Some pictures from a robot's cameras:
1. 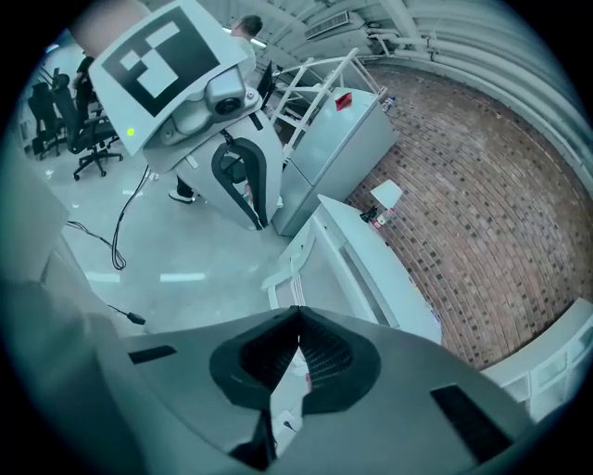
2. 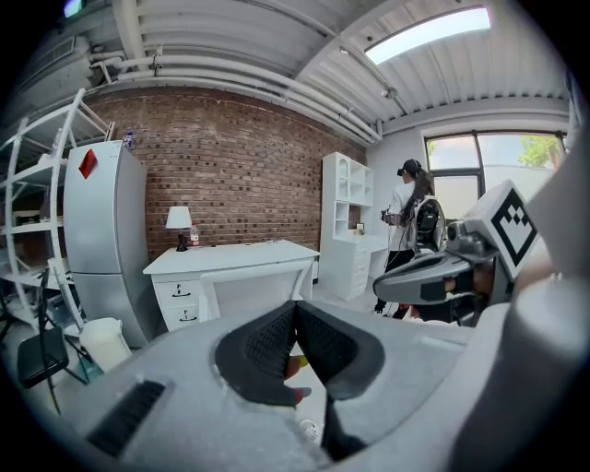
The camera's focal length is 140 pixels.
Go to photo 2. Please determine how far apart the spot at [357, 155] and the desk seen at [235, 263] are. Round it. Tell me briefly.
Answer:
274 centimeters
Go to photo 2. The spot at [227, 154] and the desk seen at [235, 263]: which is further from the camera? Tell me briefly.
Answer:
The spot at [227, 154] is deeper.
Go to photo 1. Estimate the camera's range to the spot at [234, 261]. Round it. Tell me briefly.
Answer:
I'd say 103 centimeters.
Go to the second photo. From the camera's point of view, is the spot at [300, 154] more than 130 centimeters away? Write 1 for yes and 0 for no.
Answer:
1
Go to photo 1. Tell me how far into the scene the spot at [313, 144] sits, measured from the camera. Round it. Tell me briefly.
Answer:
Depth: 108 centimeters.
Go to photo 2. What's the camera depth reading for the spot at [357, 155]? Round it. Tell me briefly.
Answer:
About 234 centimeters from the camera.
